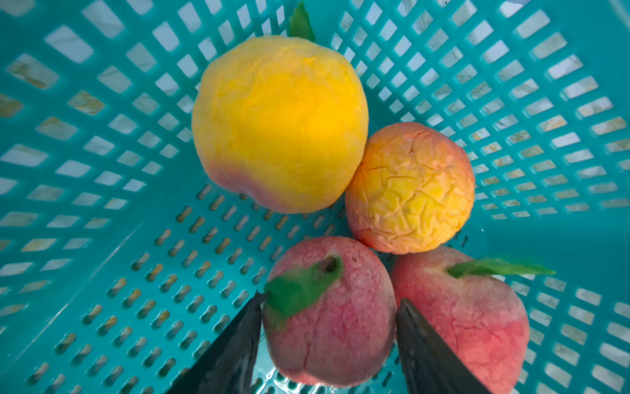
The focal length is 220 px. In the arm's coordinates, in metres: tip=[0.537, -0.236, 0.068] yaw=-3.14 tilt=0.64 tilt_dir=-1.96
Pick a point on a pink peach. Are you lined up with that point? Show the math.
Pink peach: pixel (327, 327)
Spot straight below the gripper: (325, 310)
Offset right in the image ~ -0.003 m
Offset up in the image ~ 0.000 m
Image right, in the arm's axes = (cos(yaw), sin(yaw)) = (cos(-3.14), sin(-3.14)) = (-1.000, -0.002)
Image up, in the arm's axes = (-sin(yaw), cos(yaw)) = (0.002, -1.000)
Move = offset right * image right + offset up * image up = -0.003 * (-1.000, -0.002) + 0.000 * (0.002, -1.000) = (0.003, 0.000) m
Goal = tip + move = (0.537, -0.236) + (0.003, 0.000) = (0.540, -0.236) m
Length of the move = sqrt(0.003**2 + 0.000**2) = 0.003 m
Lined up (within 0.02 m)? 0.003 < 0.02, so yes
